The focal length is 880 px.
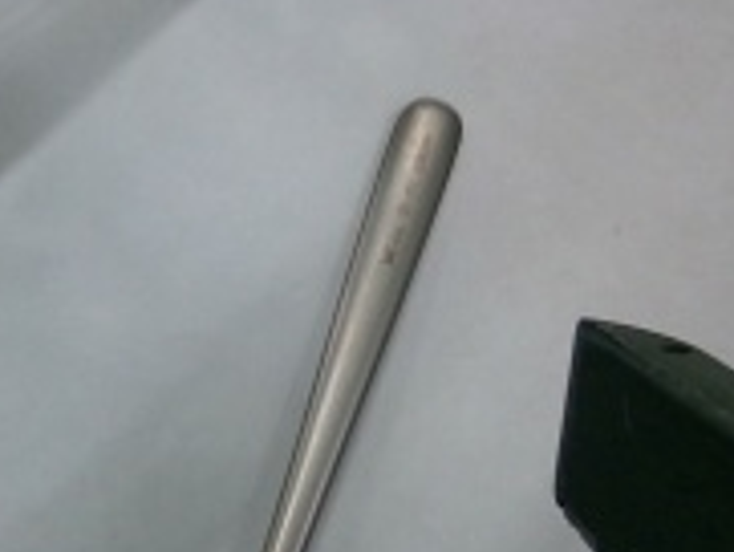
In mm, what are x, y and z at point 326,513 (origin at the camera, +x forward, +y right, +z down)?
(154, -7, 42)

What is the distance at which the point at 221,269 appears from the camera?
0.17m

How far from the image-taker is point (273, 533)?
0.495 feet

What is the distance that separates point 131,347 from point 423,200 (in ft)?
0.21

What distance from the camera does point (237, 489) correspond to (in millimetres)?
153

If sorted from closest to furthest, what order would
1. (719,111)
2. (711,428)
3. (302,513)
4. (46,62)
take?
(711,428) → (302,513) → (46,62) → (719,111)

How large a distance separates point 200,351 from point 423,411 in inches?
1.66

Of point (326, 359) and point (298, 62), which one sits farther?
point (298, 62)

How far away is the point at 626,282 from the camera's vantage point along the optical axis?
18.0 centimetres

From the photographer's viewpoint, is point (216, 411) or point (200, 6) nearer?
point (216, 411)

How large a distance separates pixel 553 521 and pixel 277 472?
0.05 metres

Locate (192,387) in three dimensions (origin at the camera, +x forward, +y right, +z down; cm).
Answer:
(15.8, -3.2, 2.0)

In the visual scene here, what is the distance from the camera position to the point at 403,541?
155mm

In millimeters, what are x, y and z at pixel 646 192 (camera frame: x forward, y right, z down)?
(188, 54, -16)

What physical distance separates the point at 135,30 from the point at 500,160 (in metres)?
0.08

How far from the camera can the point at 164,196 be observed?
0.17m

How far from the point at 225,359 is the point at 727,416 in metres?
0.10

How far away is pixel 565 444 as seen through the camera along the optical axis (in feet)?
0.34

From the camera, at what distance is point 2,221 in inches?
6.35

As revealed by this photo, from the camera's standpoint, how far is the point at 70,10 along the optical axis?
18.0 cm

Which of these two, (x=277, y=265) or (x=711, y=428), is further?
(x=277, y=265)

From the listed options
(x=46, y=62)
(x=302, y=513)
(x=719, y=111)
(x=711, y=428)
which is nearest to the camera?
(x=711, y=428)

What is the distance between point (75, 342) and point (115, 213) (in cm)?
2.7
